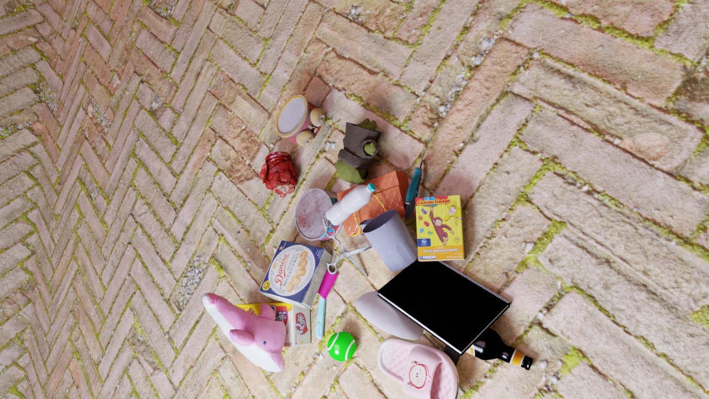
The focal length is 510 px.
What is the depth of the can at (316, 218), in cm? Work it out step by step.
Edges: (317, 188), (317, 240)
Actual size ≈ 13.0 cm
Apparent size = 240 - 188 = 52 px
Depth = focal length * actual size / apparent size = 510 * 13.0 / 52 = 127.5 cm
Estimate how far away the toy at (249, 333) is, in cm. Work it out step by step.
Edges: (210, 293), (280, 371)
Actual size ≈ 25.6 cm
Apparent size = sqrt((280 - 210)^2 + (371 - 293)^2) = 105 px
Depth = focal length * actual size / apparent size = 510 * 25.6 / 105 = 124.3 cm
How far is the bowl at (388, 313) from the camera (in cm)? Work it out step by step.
Edges: (359, 296), (415, 340)
Actual size ≈ 14.3 cm
Apparent size = sqrt((415 - 359)^2 + (340 - 296)^2) = 71 px
Depth = focal length * actual size / apparent size = 510 * 14.3 / 71 = 102.7 cm
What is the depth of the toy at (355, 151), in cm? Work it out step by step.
Edges: (367, 118), (349, 182)
Actual size ≈ 15.5 cm
Apparent size = sqrt((367 - 349)^2 + (182 - 118)^2) = 66 px
Depth = focal length * actual size / apparent size = 510 * 15.5 / 66 = 119.8 cm
